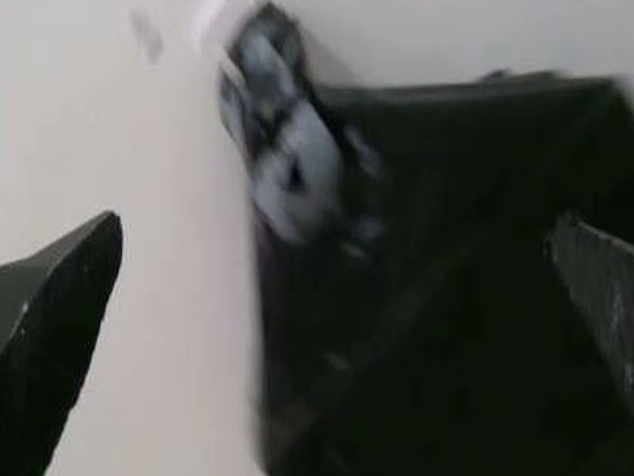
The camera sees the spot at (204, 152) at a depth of 418 millimetres.
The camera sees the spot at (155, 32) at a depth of 398 millimetres.
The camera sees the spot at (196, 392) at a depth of 492 millimetres.
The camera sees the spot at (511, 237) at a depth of 318 millimetres.
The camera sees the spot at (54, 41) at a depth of 423 millimetres.
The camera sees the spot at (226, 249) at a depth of 438 millimetres.
